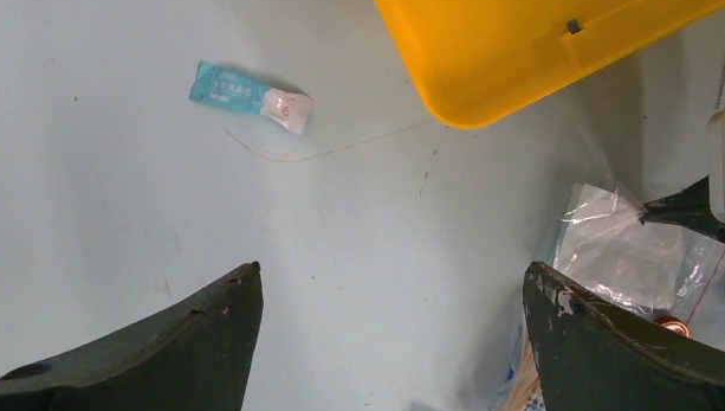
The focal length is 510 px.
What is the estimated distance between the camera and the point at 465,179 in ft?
1.064

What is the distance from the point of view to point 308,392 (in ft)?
1.088

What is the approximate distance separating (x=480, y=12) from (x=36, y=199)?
0.942 ft

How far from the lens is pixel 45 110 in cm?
32.5

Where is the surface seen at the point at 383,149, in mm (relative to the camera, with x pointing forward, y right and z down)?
(324, 14, -35)

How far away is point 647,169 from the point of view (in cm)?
32.3

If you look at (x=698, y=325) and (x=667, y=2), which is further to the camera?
(x=698, y=325)

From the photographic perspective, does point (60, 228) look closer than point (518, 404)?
No

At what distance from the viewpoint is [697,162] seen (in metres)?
0.322

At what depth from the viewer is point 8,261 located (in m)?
0.329

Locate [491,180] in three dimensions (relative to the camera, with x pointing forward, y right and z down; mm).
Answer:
(324, 84, -16)

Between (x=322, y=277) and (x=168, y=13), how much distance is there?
0.620 feet

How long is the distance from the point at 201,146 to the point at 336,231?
9.9 cm

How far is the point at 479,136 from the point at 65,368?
0.921 feet

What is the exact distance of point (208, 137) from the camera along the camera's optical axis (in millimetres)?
325

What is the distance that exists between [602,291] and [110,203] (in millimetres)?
322

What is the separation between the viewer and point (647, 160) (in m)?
0.323

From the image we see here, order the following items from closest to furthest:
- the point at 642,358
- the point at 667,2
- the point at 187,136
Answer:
the point at 642,358 < the point at 667,2 < the point at 187,136

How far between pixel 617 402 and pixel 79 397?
82 mm

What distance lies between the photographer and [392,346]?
12.98 inches

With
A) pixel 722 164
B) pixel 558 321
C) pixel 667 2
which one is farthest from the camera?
pixel 667 2

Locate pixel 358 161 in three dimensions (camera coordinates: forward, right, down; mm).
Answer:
(324, -2, -28)

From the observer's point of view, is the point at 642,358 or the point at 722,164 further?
the point at 722,164
